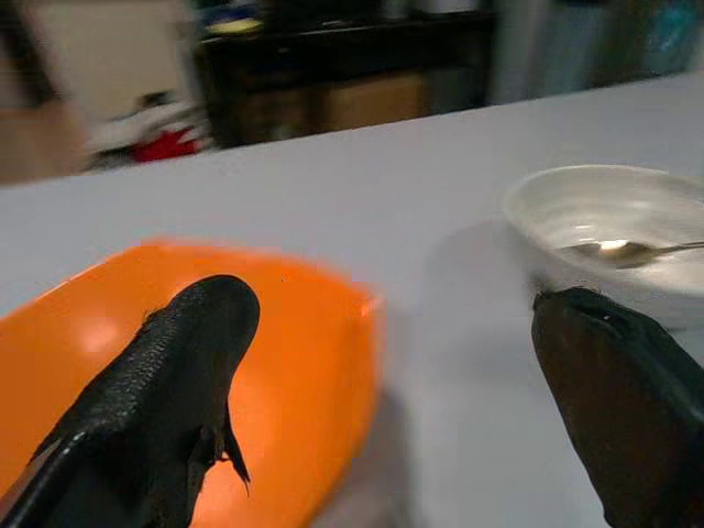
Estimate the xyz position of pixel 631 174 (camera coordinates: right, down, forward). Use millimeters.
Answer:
(202, -68, 331)

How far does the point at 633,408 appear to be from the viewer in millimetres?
69

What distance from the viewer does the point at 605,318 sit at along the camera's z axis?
0.259 ft

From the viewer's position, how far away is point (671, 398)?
0.063 meters

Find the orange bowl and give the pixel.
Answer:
(252, 364)

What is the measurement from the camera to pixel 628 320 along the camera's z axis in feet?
0.252

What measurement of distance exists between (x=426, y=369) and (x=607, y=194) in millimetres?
200

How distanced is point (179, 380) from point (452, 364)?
0.737ft

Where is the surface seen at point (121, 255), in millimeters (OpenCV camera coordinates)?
(-139, -6, 264)

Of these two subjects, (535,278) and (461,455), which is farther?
(535,278)

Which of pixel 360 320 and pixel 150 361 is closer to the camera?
pixel 150 361

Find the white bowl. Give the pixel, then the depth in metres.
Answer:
(616, 237), 0.332 metres

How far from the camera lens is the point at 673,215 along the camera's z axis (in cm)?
31.3

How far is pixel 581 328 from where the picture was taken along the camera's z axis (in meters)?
0.082

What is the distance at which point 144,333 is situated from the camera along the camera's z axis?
73 mm

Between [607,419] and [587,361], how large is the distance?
0.010 meters

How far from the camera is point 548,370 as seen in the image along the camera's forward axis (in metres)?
0.096

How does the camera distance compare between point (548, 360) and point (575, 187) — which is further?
point (575, 187)

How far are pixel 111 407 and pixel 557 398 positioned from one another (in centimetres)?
8.2
